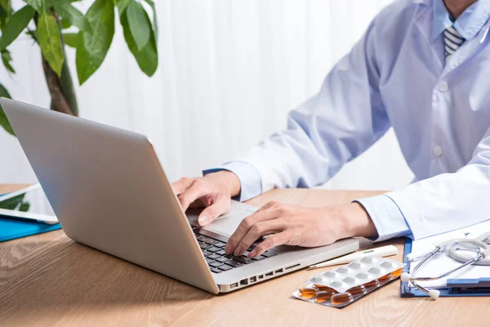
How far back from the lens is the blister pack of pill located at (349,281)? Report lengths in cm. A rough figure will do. 91 centimetres
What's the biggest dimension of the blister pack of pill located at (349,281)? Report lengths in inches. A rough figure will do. 4 inches
